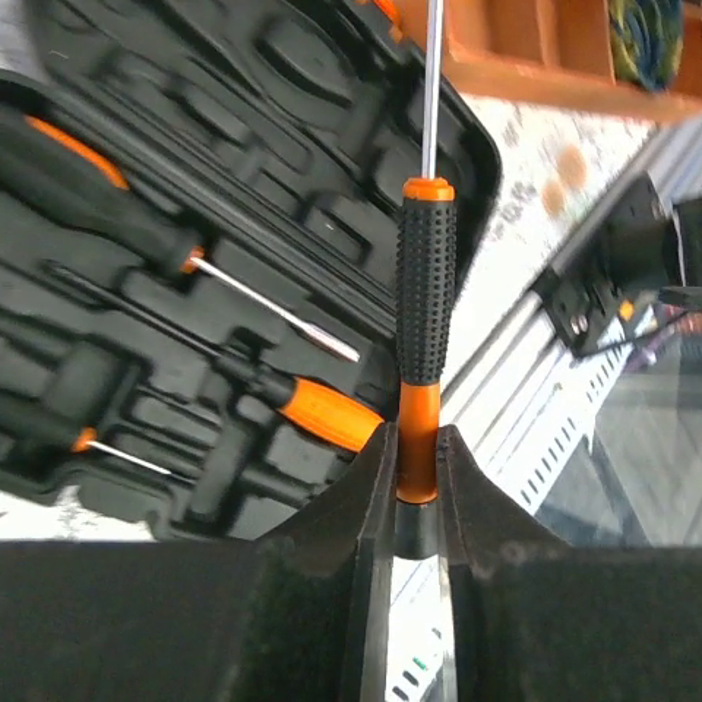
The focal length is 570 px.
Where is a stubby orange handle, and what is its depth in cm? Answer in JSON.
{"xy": [326, 413], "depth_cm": 30.2}
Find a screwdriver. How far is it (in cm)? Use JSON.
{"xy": [66, 182], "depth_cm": 22.2}
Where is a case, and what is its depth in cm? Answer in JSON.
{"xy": [258, 120], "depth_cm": 30.0}
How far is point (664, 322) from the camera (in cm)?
58.2
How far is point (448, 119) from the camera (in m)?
0.359
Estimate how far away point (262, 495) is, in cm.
29.0
